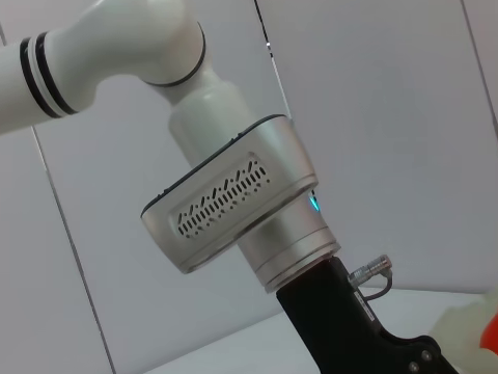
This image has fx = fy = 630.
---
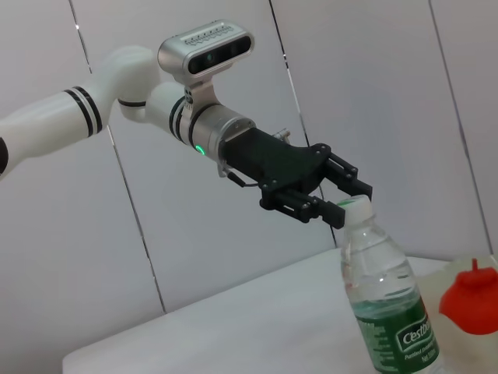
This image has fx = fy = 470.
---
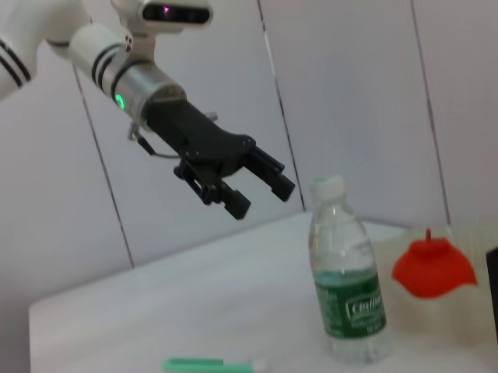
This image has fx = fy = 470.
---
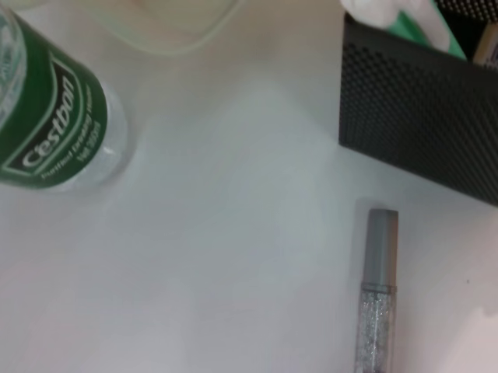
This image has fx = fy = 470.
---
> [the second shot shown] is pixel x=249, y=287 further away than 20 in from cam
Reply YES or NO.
YES.
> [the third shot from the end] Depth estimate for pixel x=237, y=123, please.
Approximately 18.8 in.
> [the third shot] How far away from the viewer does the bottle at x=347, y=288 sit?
Approximately 16.5 in.
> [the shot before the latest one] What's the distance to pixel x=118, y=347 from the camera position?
Approximately 23.1 in.
